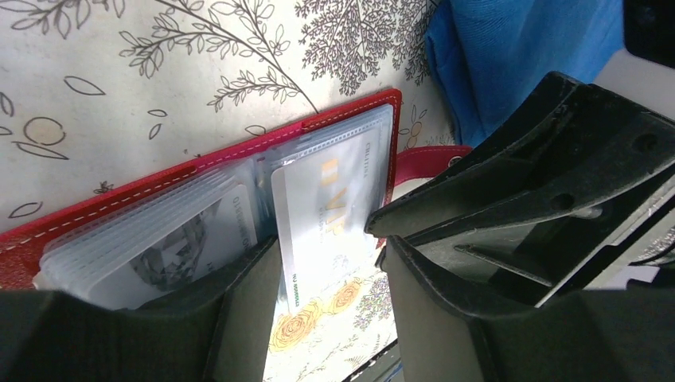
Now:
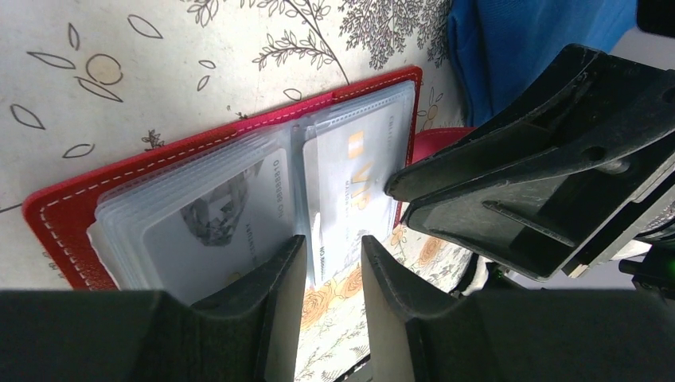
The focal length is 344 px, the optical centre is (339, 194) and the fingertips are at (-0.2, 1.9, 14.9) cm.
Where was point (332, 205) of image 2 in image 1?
[304, 232]
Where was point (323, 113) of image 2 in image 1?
[291, 144]
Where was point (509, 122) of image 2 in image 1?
[486, 157]
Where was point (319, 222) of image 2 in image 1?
[290, 250]
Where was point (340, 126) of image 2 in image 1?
[310, 156]
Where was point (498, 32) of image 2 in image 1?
[479, 48]
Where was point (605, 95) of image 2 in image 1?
[587, 127]
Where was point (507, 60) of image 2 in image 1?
[490, 77]
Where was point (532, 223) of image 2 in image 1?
[507, 264]
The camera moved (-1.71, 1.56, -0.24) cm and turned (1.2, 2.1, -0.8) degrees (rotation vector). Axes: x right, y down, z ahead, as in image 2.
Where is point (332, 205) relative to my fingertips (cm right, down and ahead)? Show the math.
Same point in image 1: (304, 232)
Lens distortion: small
Without the rotation = (304, 232) rotated by (-1.2, -2.1, 0.8) degrees = (291, 239)
Disparity in x = 291 − 332 = -41 px
Pixels from centre = 291 − 339 = -48 px
Depth = (focal length × move right − pixels from centre × move ahead) ÷ disparity = (344 × (-1.71) − (-48) × (-0.24)) ÷ (-41) = (-588.24 − 11.52) ÷ (-41) = -599.76 ÷ (-41) = 14.6 cm
Right of the camera = (x − centre x) × depth ÷ focal length = (332 − 339) × 14.6 ÷ 344 = -0.3 cm
Down from the camera = (y − centre y) × depth ÷ focal length = (205 − 194) × 14.6 ÷ 344 = 0.5 cm
Offset = (right, down, depth) − fingertips = (-0.3, 0.5, 14.6) − (-0.2, 1.9, 14.9) = (-0.1, -1.4, -0.3) cm
Between the fingers? maybe
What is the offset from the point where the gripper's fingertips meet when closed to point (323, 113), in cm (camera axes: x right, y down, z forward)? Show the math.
Same point in image 1: (291, 144)
Lens distortion: small
Without the rotation = (291, 144) rotated by (-1.2, -2.1, 0.8) degrees = (279, 150)
Disparity in x = 279 − 323 = -44 px
Pixels from centre = 279 − 339 = -60 px
Depth = (focal length × move right − pixels from centre × move ahead) ÷ disparity = (344 × (-1.71) − (-60) × (-0.24)) ÷ (-44) = (-588.24 − 14.4) ÷ (-44) = -602.64 ÷ (-44) = 13.7 cm
Right of the camera = (x − centre x) × depth ÷ focal length = (323 − 339) × 13.7 ÷ 344 = -0.6 cm
Down from the camera = (y − centre y) × depth ÷ focal length = (113 − 194) × 13.7 ÷ 344 = -3.2 cm
Offset = (right, down, depth) − fingertips = (-0.6, -3.2, 13.7) − (-0.2, 1.9, 14.9) = (-0.4, -5.1, -1.2) cm
Between the fingers? no
